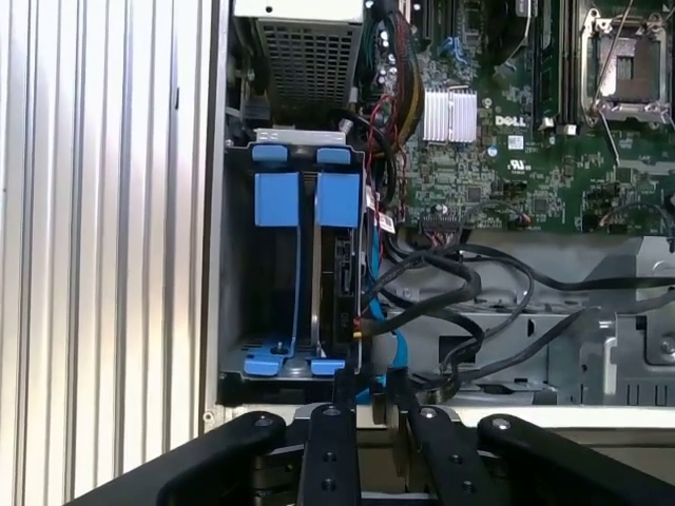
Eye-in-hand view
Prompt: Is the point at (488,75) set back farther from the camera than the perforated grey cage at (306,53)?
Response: yes

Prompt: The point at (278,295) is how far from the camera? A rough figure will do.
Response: approximately 34 cm

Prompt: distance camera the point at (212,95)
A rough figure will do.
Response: approximately 19 cm

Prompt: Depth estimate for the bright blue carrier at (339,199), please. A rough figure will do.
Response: approximately 21 cm

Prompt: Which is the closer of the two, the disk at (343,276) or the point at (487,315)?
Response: the disk at (343,276)

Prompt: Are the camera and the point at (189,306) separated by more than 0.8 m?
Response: no

